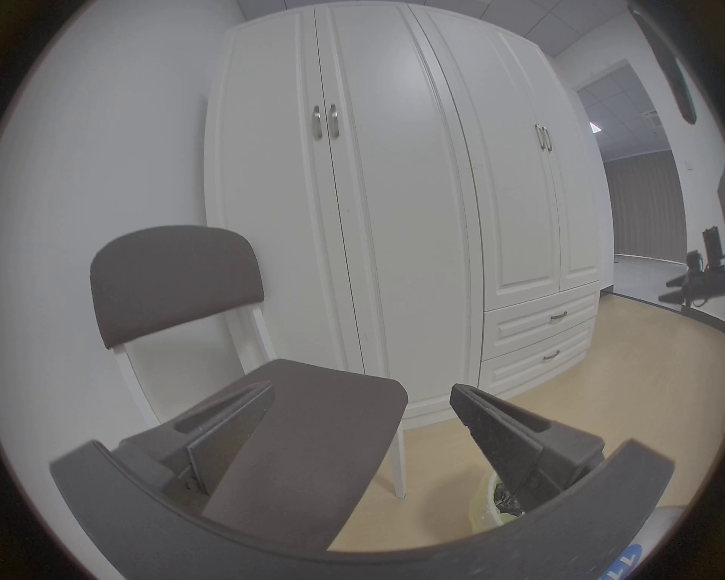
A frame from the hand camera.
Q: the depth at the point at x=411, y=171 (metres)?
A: 0.468 m
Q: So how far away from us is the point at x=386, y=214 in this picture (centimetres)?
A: 48.9 cm
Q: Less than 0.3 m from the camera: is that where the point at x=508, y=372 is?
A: Nope
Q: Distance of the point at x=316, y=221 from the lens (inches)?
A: 19.1 in
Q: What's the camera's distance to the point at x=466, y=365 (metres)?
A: 0.592 m
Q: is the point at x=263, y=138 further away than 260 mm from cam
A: Yep
